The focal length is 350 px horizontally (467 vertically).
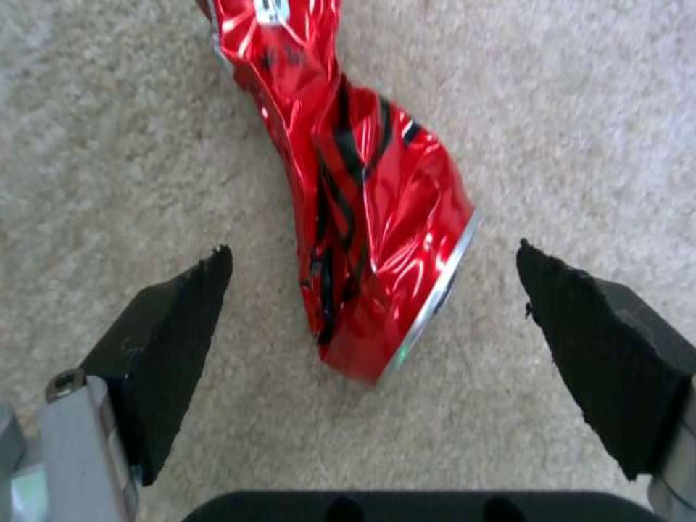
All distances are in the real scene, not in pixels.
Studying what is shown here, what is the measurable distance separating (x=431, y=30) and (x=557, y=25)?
5.7 cm

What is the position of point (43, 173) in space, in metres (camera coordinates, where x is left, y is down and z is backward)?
(0.101, -0.021, -0.115)

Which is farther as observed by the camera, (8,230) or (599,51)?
(599,51)

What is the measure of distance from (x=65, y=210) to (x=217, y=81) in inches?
2.38

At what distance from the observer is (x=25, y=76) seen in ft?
0.39

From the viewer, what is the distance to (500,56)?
0.14m

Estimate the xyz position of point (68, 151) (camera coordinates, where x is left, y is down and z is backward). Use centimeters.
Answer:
(9.4, -2.7, -11.7)

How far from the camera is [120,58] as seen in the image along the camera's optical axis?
0.406 ft

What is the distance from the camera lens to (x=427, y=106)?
0.450 feet

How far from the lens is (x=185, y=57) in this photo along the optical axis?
12.8 cm

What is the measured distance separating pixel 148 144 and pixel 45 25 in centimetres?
4.6

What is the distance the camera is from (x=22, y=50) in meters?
0.12

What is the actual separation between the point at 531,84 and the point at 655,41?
0.214 ft

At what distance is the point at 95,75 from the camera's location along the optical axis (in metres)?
0.12

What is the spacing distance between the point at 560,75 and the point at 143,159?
16.6 cm

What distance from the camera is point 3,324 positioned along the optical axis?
0.11 metres

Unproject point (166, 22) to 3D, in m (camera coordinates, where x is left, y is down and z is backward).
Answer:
(0.067, -0.066, -0.128)

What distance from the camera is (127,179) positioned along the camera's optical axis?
0.12 meters
